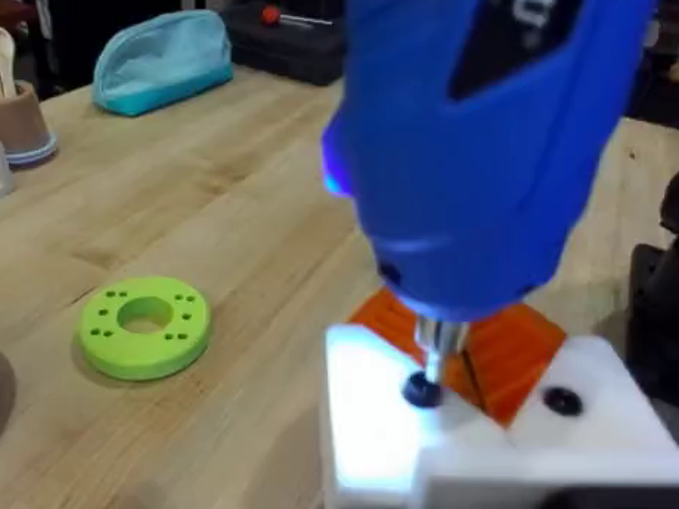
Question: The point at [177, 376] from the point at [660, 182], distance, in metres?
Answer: ~0.617 m

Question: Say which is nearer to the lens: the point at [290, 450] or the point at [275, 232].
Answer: The point at [290, 450]

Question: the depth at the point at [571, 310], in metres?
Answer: ~0.459 m

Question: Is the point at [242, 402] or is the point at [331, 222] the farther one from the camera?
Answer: The point at [331, 222]

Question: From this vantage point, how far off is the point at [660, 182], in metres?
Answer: ~0.679 m

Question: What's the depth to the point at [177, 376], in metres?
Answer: ~0.349 m

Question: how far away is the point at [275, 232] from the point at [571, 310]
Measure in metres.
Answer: ~0.262 m

